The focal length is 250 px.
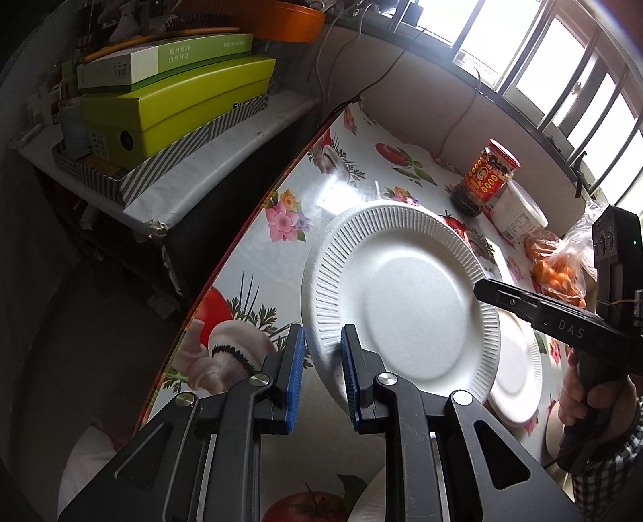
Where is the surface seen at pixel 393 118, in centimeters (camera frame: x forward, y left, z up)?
(46.1, -16.5, 33.9)

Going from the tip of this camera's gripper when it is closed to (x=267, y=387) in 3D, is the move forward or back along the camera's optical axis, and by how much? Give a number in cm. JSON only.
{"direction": "back", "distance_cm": 5.6}

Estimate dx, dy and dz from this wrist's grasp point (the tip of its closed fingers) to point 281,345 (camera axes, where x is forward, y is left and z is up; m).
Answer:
(0.041, 0.027, -0.021)

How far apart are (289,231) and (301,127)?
0.363m

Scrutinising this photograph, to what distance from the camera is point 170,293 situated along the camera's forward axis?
1.461 ft

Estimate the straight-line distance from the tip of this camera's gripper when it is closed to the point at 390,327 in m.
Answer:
0.049

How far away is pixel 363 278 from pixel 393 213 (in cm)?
6.2

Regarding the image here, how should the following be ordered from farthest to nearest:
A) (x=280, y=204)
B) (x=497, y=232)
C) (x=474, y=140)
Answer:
(x=474, y=140)
(x=497, y=232)
(x=280, y=204)

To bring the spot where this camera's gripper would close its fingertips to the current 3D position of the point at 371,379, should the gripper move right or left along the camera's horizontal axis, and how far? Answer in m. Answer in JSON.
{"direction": "right", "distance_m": 0.019}

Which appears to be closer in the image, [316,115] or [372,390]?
[372,390]

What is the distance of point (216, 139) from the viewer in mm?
291

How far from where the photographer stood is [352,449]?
143 millimetres

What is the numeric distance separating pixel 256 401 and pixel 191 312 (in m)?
0.106

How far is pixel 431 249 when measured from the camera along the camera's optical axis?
190 millimetres

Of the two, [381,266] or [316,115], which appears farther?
[316,115]

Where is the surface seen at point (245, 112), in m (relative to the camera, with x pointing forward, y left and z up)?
(0.325, 0.118, 0.252)

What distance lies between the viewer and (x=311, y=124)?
0.505m

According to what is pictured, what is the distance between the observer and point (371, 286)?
0.516 ft

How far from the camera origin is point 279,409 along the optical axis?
0.070m

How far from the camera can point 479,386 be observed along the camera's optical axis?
0.459 feet

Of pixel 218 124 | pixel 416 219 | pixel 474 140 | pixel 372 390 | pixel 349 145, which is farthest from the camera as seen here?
pixel 474 140

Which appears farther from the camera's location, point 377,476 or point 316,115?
point 316,115

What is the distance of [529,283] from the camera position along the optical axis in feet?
1.102

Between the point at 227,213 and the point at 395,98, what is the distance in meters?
0.429

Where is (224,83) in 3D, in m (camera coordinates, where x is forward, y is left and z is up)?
(0.231, 0.122, 0.237)

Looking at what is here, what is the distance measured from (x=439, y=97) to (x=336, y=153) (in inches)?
13.23

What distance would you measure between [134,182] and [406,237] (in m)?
0.263
